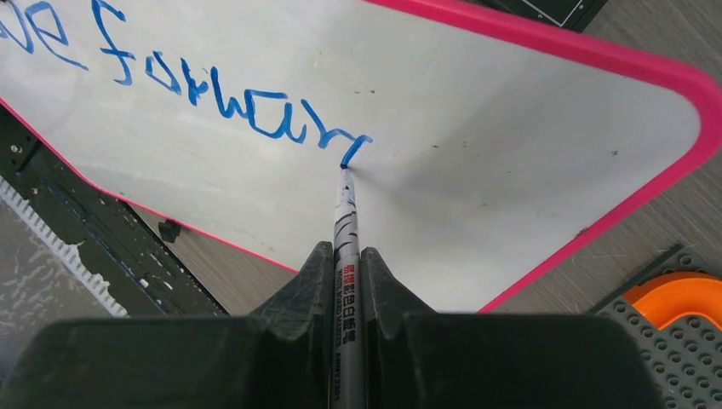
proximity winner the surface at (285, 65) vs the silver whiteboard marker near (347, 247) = silver whiteboard marker near (347, 247)
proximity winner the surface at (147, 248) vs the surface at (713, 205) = surface at (713, 205)
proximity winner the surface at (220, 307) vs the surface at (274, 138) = surface at (274, 138)
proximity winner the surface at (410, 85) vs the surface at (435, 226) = surface at (410, 85)
